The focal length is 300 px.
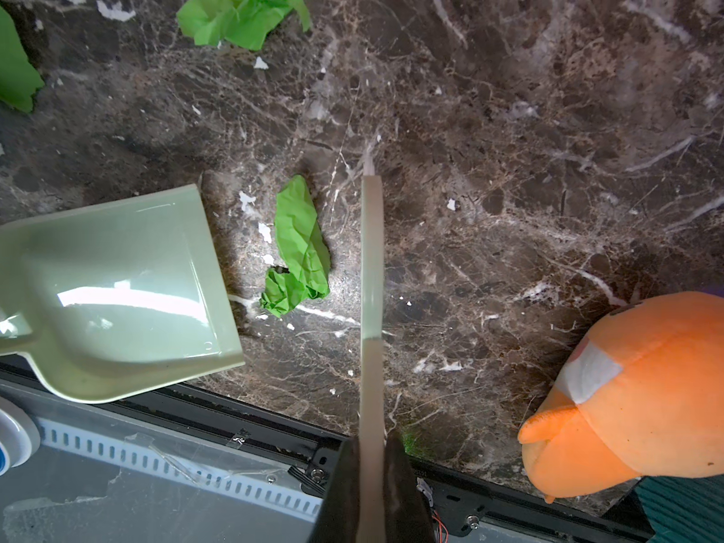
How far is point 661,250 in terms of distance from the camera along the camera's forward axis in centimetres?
22.5

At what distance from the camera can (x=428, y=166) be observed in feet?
0.690

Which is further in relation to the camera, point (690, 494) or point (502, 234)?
point (690, 494)

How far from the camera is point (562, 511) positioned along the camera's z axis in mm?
336

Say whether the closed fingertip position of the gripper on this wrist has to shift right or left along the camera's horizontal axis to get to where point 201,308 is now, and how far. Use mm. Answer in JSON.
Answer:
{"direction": "left", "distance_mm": 121}

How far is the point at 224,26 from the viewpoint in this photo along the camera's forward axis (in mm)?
171

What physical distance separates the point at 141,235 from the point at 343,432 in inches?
9.19

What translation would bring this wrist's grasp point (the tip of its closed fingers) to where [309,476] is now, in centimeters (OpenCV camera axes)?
(-5.4, 14.1, 21.1)

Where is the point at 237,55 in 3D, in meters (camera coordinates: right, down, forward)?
(-0.076, -0.123, 0.192)

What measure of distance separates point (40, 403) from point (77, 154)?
9.27 inches

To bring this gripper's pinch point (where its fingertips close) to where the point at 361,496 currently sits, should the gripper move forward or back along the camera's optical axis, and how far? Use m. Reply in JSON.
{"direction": "back", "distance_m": 0.025}

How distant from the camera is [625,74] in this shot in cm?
18.8

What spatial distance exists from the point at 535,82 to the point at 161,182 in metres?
0.256

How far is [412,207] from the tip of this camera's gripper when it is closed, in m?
0.164

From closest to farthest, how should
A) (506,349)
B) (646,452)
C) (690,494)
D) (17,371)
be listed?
(646,452) → (506,349) → (17,371) → (690,494)

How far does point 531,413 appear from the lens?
0.283 metres

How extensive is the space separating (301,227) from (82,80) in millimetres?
160

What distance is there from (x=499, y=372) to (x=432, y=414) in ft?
0.242

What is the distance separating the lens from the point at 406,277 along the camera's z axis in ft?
0.786

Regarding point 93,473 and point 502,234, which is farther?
point 93,473

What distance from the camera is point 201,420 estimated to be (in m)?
0.296

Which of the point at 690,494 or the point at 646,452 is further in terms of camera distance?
the point at 690,494

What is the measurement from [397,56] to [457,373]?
0.763 ft

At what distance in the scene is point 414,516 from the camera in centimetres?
6.2

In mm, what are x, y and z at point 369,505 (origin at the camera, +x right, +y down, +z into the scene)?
(2, 48, 65)

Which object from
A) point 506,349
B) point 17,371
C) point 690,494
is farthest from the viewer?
point 690,494

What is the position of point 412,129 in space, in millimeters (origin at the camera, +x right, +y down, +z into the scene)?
(34, -87, 203)
